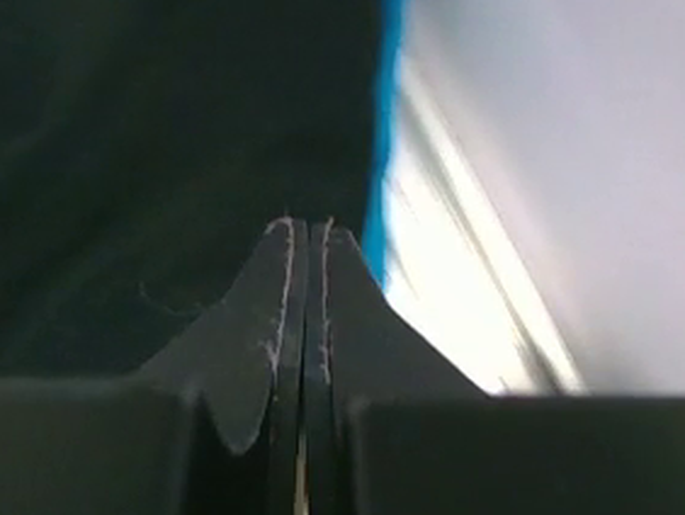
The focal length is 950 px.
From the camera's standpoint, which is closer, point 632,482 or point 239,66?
point 632,482

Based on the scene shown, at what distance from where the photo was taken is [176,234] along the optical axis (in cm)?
25.6

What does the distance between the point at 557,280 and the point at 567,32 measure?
0.347 ft

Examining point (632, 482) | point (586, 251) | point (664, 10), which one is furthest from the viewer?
point (586, 251)

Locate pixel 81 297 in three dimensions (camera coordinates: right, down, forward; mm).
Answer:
(-69, 10, 253)

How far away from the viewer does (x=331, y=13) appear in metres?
0.268

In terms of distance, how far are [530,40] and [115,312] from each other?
5.57 inches

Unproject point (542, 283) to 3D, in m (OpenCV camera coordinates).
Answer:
(0.070, 0.008, 0.340)

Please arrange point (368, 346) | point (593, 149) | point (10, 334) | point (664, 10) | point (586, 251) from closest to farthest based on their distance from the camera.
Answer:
point (368, 346)
point (664, 10)
point (10, 334)
point (593, 149)
point (586, 251)

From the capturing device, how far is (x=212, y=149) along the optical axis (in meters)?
0.259

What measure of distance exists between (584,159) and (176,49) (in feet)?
0.414

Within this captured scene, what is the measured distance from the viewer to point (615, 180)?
0.919ft

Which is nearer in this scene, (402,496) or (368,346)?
(402,496)

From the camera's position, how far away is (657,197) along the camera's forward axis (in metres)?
0.265

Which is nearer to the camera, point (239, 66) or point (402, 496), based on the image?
point (402, 496)

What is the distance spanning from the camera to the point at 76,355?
0.821ft

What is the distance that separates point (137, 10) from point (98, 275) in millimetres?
72

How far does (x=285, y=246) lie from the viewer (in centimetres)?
13.2

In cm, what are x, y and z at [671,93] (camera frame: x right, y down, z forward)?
(8.2, -4.1, 23.4)

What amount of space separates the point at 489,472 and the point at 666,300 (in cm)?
27.2

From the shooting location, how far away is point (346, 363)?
92mm

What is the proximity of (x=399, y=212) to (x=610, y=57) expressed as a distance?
0.101m

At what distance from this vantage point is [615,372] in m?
0.342
